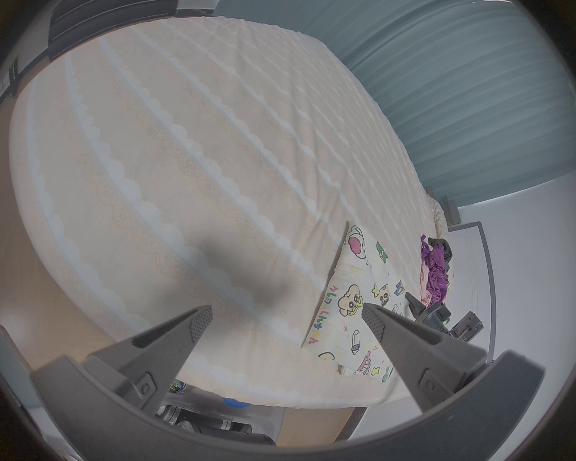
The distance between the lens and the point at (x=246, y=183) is 176 millimetres.
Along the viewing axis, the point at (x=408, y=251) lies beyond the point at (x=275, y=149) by 258 millimetres.
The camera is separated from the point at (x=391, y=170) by 543 millimetres.
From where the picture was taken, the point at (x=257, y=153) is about 192 millimetres away.
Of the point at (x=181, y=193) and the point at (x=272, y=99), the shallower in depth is the point at (x=181, y=193).
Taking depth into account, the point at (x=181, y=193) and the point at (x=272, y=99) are 233 millimetres apart.
